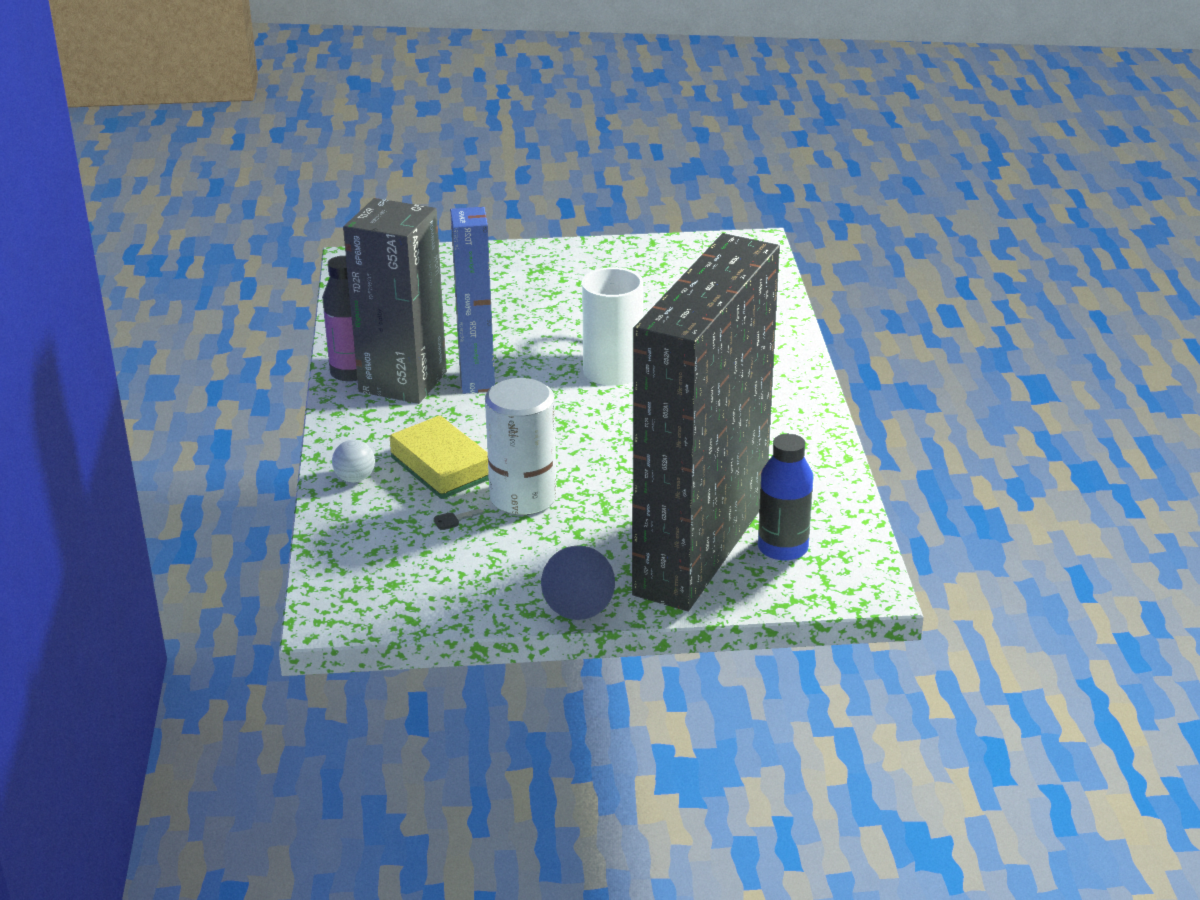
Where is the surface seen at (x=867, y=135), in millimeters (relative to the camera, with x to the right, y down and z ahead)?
(609, -716, 4132)

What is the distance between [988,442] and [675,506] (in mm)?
1592

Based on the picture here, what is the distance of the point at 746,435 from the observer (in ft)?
5.51

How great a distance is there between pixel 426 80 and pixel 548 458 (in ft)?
9.35

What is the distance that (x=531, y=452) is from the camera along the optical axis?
1.73 m

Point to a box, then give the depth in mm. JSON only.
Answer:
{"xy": [701, 417], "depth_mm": 1550}

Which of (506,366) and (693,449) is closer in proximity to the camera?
(693,449)

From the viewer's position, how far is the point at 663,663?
102.13 inches

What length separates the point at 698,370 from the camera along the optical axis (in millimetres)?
1515

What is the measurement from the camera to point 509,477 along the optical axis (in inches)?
68.81

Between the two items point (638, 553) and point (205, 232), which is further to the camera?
point (205, 232)

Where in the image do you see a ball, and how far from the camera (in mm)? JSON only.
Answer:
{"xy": [578, 582], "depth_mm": 1597}

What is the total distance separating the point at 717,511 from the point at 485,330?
0.40 metres

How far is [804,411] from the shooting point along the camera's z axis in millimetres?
1930

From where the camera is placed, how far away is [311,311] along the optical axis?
11.367ft

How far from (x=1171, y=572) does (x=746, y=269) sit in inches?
56.13

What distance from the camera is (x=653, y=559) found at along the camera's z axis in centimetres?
163.3

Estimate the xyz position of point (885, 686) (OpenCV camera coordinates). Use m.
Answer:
(0.401, 0.332, 2.549)

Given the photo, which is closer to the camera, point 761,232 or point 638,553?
point 638,553
